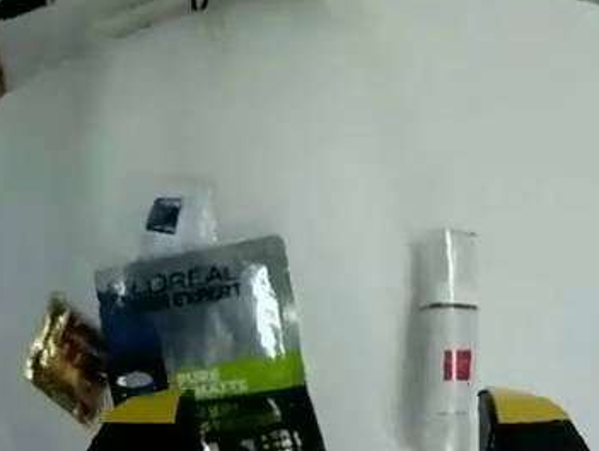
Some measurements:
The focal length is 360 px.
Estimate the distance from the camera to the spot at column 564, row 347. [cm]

18.0

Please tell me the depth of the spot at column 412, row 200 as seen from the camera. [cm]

21.3

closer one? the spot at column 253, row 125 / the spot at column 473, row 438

spot at column 473, row 438

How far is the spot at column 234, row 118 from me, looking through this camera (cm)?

23.3

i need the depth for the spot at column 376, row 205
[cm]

21.2

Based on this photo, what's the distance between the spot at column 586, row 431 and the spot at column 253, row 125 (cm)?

31.4

